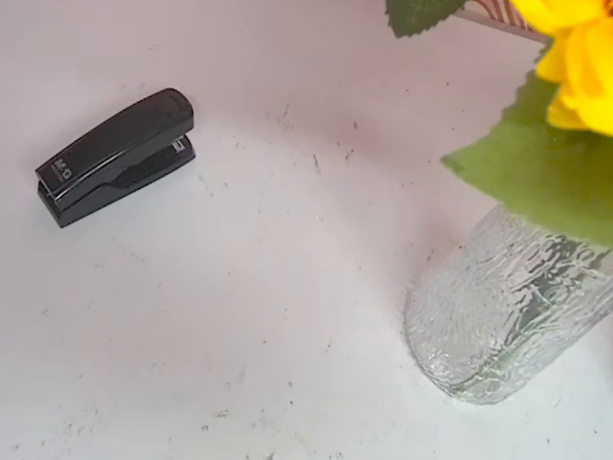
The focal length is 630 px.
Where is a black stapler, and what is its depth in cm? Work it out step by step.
Location: (119, 156)
Opposite edges: (42, 199), (193, 115)
Size in pixels = sqrt((193 - 42)**2 + (199 - 115)**2) = 173 px
Actual size ~ 10.2 cm
Distance = focal length * actual size / size in pixels = 630 * 10.2 / 173 = 37.1 cm
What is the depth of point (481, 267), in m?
0.333
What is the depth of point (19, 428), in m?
0.326
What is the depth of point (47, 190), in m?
0.372
